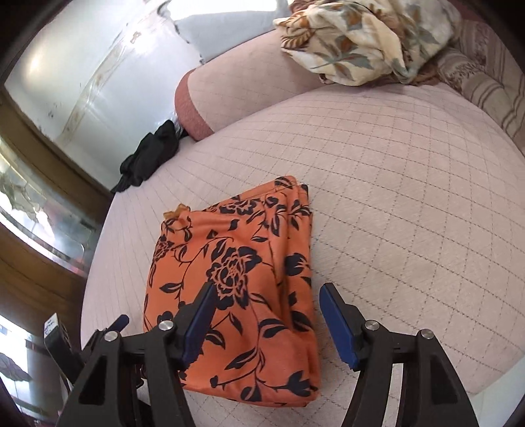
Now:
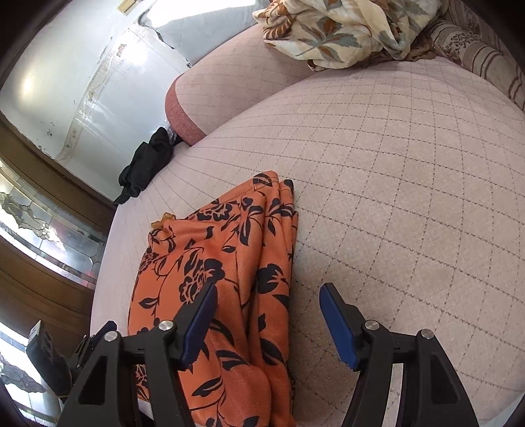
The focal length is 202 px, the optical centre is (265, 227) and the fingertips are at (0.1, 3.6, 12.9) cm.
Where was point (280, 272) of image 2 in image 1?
[304, 259]
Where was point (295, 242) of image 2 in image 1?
[310, 237]
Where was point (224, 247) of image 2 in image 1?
[253, 237]
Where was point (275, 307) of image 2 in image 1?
[302, 287]
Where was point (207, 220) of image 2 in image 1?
[230, 213]
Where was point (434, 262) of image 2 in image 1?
[421, 259]
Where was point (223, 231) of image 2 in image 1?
[249, 224]
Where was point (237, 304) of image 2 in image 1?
[273, 283]
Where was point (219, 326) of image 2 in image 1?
[262, 299]
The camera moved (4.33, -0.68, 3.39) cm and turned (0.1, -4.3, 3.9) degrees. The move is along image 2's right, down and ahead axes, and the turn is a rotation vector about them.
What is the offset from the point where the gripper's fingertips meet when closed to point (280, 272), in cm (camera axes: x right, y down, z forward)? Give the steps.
Match in image 1: (304, 259)
Lens distortion: small
Without the rotation = (304, 259) rotated by (-0.1, 4.3, -3.9) degrees = (322, 257)
Disparity in x = 322 - 280 = 42 px
Pixels from centre = 322 - 265 = 57 px
Depth = (focal length * move right - pixels from centre * move ahead) / disparity = (202 * 4.33 - 57 * 3.39) / 42 = (874.66 - 193.23) / 42 = 681.43 / 42 = 16.2 cm
Right of the camera = (x - centre x) * depth / focal length = (280 - 265) * 16.2 / 202 = 1.2 cm
Down from the camera = (y - centre y) * depth / focal length = (272 - 227) * 16.2 / 202 = 3.6 cm
Offset = (right, down, depth) - fingertips = (1.2, 3.6, 16.2) - (0.1, 3.6, 12.9) = (1.1, 0.0, 3.3) cm
Between the fingers? no
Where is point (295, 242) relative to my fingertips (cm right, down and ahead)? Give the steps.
Match in image 1: (310, 237)
Lens distortion: small
Without the rotation = (310, 237) rotated by (-0.1, 4.3, -3.9) degrees = (327, 234)
Disparity in x = 327 - 295 = 32 px
Pixels from centre = 327 - 265 = 62 px
Depth = (focal length * move right - pixels from centre * move ahead) / disparity = (202 * 4.33 - 62 * 3.39) / 32 = (874.66 - 210.18) / 32 = 664.48 / 32 = 20.8 cm
Right of the camera = (x - centre x) * depth / focal length = (295 - 265) * 20.8 / 202 = 3.1 cm
Down from the camera = (y - centre y) * depth / focal length = (242 - 227) * 20.8 / 202 = 1.5 cm
Offset = (right, down, depth) - fingertips = (3.1, 1.5, 20.8) - (0.1, 3.6, 12.9) = (3.0, -2.1, 7.9) cm
Between the fingers? no
